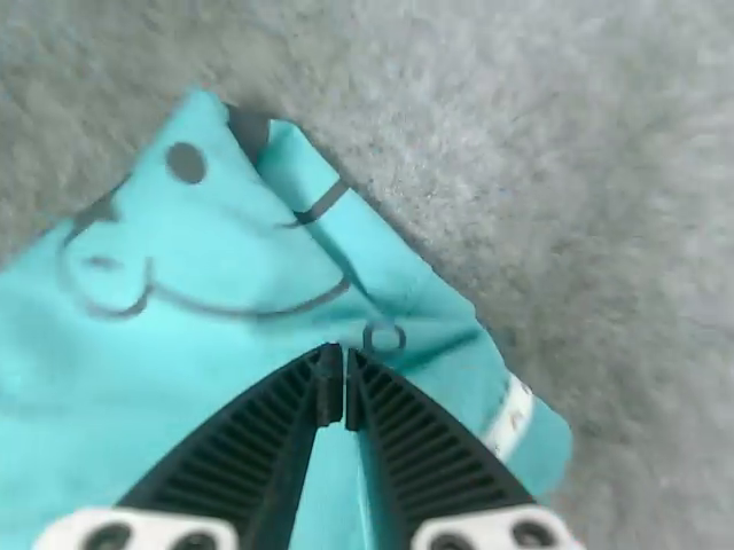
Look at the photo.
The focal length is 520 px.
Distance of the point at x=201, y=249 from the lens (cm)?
The point at x=201, y=249 is at a depth of 13.5 cm.
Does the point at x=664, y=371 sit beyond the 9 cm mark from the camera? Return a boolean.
True
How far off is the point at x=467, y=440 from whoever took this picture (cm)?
The z-distance from the camera to the point at x=467, y=440 is 9.6 cm.
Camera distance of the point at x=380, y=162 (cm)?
The camera sees the point at x=380, y=162 at a depth of 17.6 cm.
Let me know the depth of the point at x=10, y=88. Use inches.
Relative to the camera, the point at x=10, y=88 sits at a depth of 6.1 in.
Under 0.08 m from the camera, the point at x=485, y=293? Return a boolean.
False
